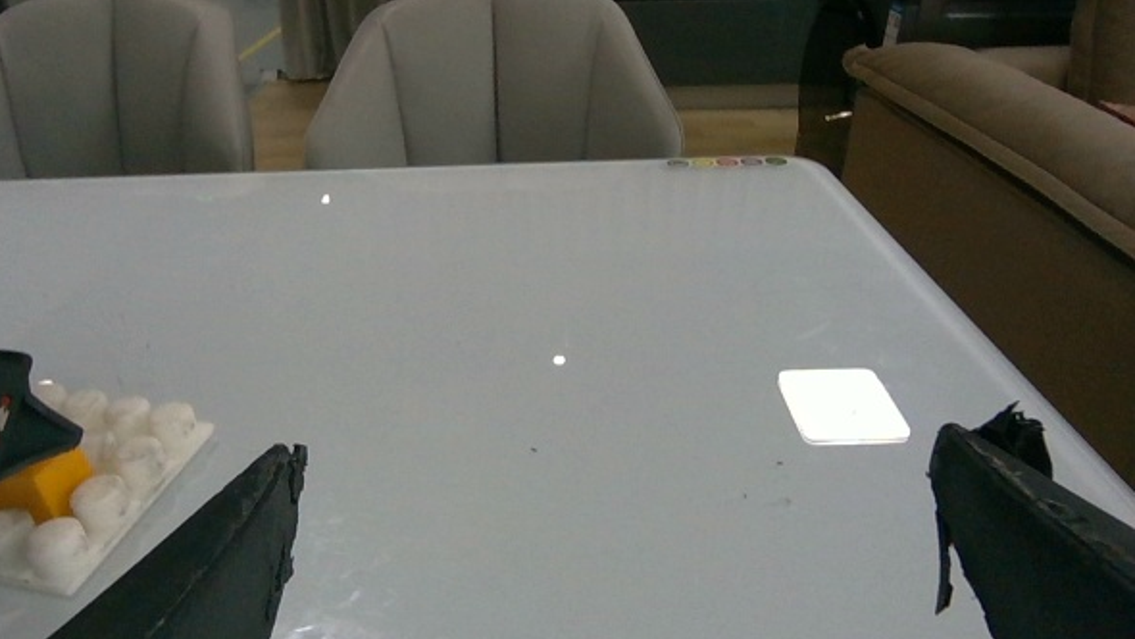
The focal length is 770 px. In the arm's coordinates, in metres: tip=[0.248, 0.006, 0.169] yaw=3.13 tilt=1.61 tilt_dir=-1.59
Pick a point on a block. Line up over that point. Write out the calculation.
Block: at (37, 485)
Going straight down, the gripper lands: below the picture
Gap right in the picture ≈ -0.263 m
Gap up in the picture ≈ 0.217 m
Picture right, in the arm's axes = (cos(yaw), sin(yaw)) = (cos(3.13), sin(3.13)) = (-1.000, 0.012)
Picture up, in the arm's axes = (-sin(yaw), cos(yaw)) = (-0.012, -1.000)
Move = gap right · picture right + gap up · picture up = -0.263 · (-1.000, 0.012) + 0.217 · (-0.012, -1.000) = (0.260, -0.220) m
Goal = tip + move = (0.248, 0.006) + (0.260, -0.220) = (0.508, -0.214) m
Distance to move = √(0.260² + (-0.220)²) = 0.341 m
Lined up before the move (within 0.02 m)? 0.341 ≥ 0.02, so no
